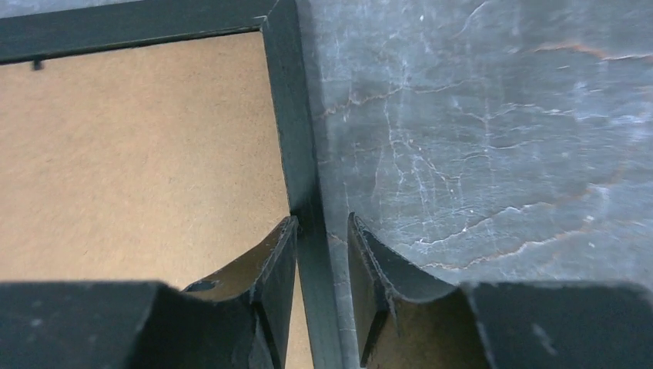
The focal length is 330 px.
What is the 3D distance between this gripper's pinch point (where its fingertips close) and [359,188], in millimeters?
28

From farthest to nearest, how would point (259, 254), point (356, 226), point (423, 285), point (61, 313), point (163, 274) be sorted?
point (163, 274) → point (356, 226) → point (259, 254) → point (423, 285) → point (61, 313)

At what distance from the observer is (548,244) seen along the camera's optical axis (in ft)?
0.558

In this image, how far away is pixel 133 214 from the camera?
0.166 meters

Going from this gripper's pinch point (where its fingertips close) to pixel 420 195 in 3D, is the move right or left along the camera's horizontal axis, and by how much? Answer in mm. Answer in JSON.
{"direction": "right", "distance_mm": 49}

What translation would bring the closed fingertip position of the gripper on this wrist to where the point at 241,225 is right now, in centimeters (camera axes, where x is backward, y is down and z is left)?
(-1.7, 0.3, 4.0)

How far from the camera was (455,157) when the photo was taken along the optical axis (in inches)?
6.31

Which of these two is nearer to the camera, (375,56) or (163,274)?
(375,56)

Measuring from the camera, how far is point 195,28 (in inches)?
5.74

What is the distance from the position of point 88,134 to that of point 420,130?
0.518 feet

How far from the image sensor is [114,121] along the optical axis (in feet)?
0.511

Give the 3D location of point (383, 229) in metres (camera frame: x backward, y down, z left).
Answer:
(-0.168, 0.022, -0.029)

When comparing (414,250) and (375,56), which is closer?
(375,56)

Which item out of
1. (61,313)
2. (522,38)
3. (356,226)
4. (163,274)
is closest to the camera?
(61,313)

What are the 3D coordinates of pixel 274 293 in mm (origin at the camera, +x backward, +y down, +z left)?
(-86, 28, 13)

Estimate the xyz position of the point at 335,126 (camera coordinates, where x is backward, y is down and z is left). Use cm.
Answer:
(-15.7, -2.8, -0.5)

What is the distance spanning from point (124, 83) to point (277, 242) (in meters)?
0.111

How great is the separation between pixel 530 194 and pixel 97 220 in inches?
8.56

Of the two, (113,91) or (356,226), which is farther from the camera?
(113,91)

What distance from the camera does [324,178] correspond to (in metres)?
0.162

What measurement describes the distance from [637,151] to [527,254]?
2.78 inches

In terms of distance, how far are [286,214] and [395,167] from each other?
0.058m

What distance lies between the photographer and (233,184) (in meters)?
0.162

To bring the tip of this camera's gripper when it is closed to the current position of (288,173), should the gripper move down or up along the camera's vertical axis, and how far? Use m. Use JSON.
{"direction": "up", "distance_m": 0.023}

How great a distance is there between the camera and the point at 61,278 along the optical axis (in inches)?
6.80

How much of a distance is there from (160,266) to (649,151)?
0.249 m

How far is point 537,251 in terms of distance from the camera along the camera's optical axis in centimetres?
17.1
